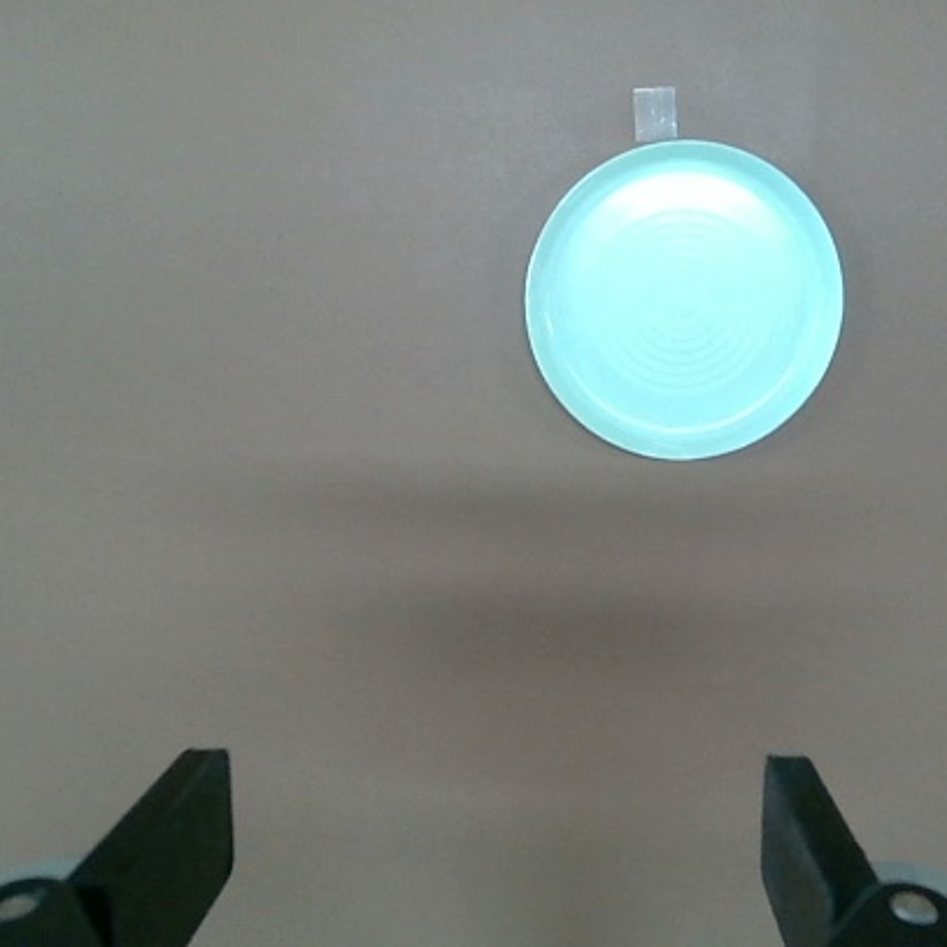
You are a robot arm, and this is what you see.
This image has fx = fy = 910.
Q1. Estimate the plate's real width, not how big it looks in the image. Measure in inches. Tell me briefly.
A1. Maybe 7.2 inches.

